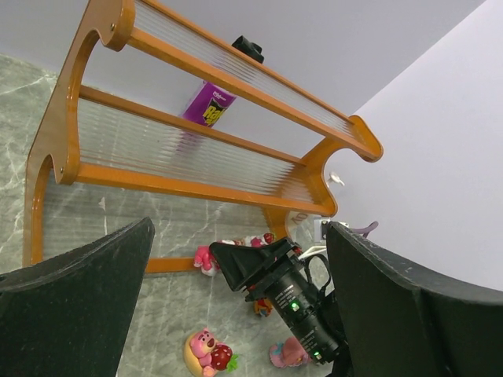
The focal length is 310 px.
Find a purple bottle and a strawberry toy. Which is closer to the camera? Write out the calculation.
Purple bottle: at (212, 100), depth ~ 54.0 cm
Strawberry toy: at (222, 357), depth ~ 40.0 cm
Depths: 40.0 < 54.0
Closer to the camera: strawberry toy
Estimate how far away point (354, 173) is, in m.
0.879
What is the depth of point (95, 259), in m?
0.096
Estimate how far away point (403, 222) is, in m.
0.762
